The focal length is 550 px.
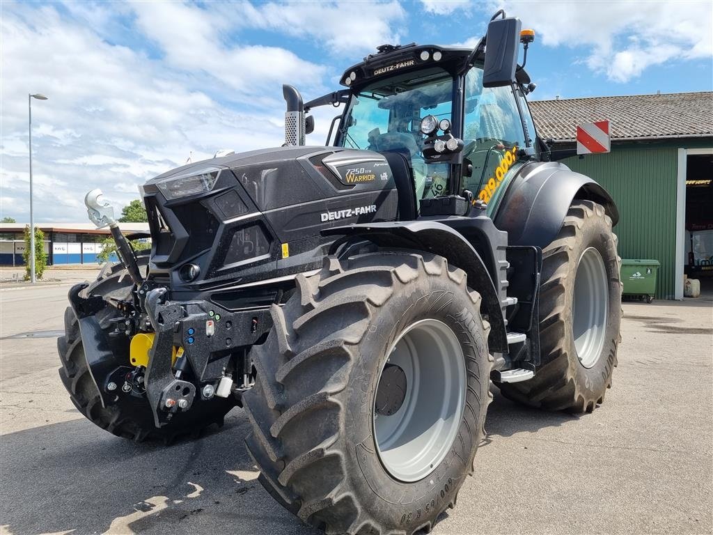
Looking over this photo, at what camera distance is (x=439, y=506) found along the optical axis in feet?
8.73

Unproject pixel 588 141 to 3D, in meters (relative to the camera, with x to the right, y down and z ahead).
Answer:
(3.56, -1.93, 8.47)

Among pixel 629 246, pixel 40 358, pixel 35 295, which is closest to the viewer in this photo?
pixel 40 358

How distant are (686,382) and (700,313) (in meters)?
7.41

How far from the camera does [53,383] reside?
5.95 m

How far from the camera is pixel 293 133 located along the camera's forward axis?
155 inches

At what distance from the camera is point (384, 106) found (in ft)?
13.9

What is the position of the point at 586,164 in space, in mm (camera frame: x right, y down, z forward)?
(6159, -2749, 14750)

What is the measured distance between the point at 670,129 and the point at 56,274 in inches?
1270

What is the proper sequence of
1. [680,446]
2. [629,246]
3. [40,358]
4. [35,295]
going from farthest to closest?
1. [35,295]
2. [629,246]
3. [40,358]
4. [680,446]

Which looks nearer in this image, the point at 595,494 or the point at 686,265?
the point at 595,494

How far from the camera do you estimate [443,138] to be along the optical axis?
141 inches

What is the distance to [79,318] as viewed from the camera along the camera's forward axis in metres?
3.44

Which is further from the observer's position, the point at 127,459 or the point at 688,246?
the point at 688,246

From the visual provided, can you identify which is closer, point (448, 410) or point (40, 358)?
point (448, 410)

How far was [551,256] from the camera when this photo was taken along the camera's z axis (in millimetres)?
4121

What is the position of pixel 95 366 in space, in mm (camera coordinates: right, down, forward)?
(-1544, 588, 3264)

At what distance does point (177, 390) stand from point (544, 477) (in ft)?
7.09

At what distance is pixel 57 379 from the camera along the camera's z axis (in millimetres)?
6117

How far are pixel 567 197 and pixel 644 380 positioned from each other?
2.43m

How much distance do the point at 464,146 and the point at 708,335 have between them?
273 inches

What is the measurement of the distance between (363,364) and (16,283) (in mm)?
27490

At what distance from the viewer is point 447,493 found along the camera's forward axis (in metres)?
2.71
